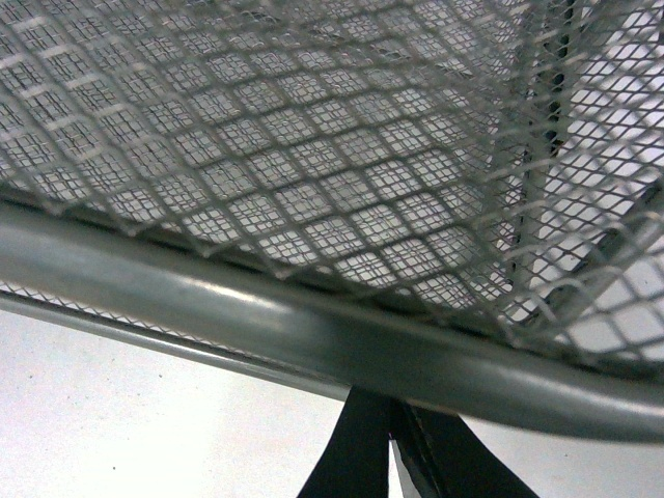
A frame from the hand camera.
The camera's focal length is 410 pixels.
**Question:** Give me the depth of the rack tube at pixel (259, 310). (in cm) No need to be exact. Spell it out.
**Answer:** six centimetres

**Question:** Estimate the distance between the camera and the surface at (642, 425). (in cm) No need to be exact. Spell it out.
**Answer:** six centimetres

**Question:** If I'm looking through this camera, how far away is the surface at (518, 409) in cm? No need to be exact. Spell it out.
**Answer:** six centimetres

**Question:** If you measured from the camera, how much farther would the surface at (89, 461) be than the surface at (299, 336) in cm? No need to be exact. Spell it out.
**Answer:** ten centimetres

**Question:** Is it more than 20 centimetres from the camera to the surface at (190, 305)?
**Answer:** no

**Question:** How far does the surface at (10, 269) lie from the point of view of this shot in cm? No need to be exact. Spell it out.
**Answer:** six centimetres

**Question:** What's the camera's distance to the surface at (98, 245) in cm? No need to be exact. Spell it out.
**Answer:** six centimetres

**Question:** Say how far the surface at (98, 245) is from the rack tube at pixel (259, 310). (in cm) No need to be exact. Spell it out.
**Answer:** three centimetres

